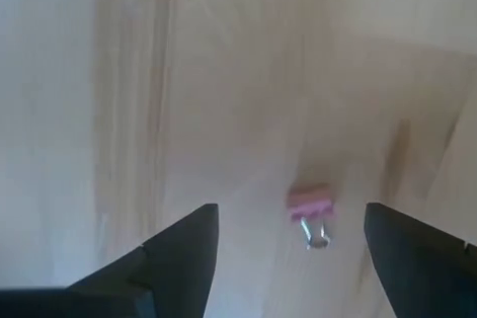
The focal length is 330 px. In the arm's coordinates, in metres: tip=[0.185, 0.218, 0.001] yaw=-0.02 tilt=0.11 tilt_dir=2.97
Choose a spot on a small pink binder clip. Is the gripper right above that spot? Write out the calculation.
Small pink binder clip: at (308, 206)
Spot straight below the gripper: (297, 214)
Gap right in the image ≈ 0.004 m
Gap up in the image ≈ 0.003 m
Image right, in the arm's axes = (cos(yaw), sin(yaw)) = (cos(-0.02), sin(-0.02)) = (1.000, -0.020)
Image up, in the arm's axes = (-sin(yaw), cos(yaw)) = (0.020, 1.000)
Move = gap right · image right + gap up · image up = 0.004 · (1.000, -0.020) + 0.003 · (0.020, 1.000) = (0.004, 0.003) m
Goal = tip + move = (0.185, 0.218) + (0.004, 0.003) = (0.189, 0.221) m
Distance to move = √(0.004² + 0.003²) = 0.005 m
Lined up (within 0.02 m)? 0.005 < 0.02, so yes
